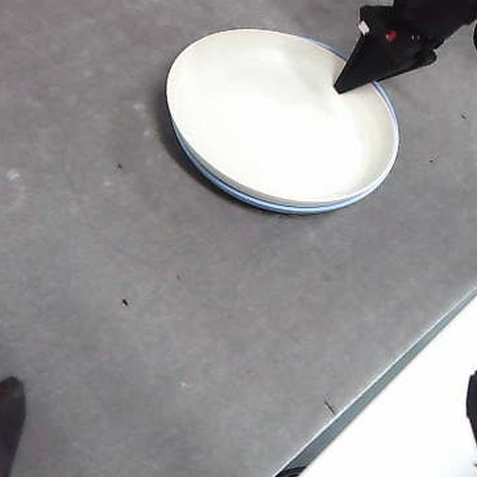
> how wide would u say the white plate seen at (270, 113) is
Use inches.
The white plate seen at (270, 113): about 7.9 in.
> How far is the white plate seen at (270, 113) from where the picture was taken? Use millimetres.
534 mm, roughly.
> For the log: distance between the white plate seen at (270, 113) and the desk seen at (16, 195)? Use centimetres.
approx 22.6 cm
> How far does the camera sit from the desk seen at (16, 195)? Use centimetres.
That's 44.7 cm.
